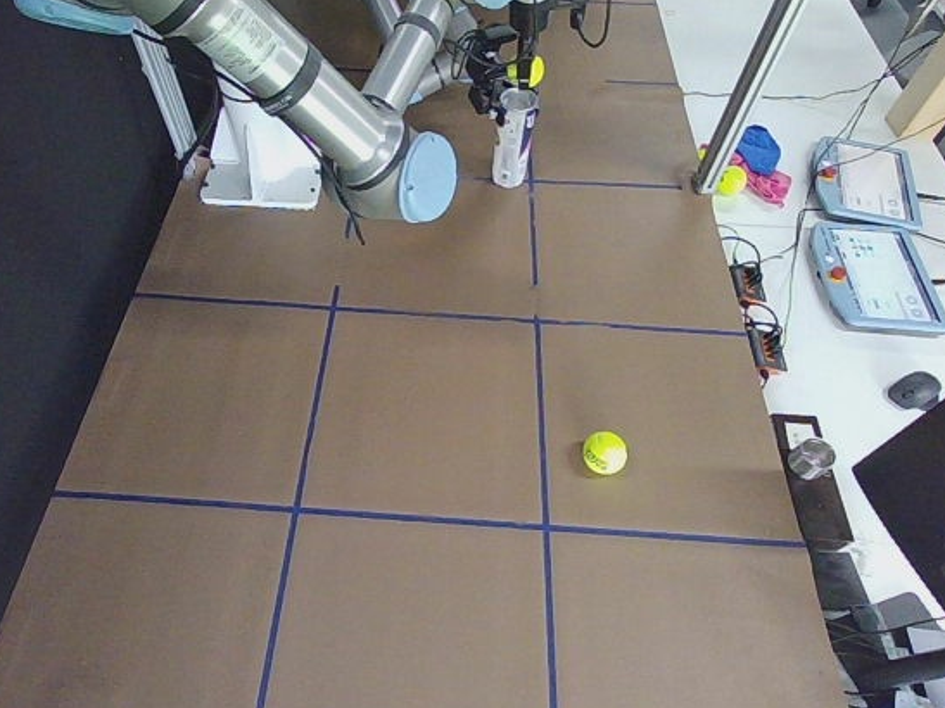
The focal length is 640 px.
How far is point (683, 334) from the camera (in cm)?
122.3
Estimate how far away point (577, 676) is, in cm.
88.9
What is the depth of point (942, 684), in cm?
94.0
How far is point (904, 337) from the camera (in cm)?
133.9
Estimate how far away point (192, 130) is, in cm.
141.0
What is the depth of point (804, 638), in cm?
91.4
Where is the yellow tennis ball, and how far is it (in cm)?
(605, 451), 101.4 cm
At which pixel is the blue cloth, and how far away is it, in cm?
(757, 145), 168.1 cm
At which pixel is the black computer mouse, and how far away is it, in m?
(916, 389), 1.245 m
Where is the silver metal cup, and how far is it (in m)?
(811, 458), 1.088 m
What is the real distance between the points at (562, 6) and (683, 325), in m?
0.62
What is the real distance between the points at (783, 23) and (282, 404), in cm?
109.7
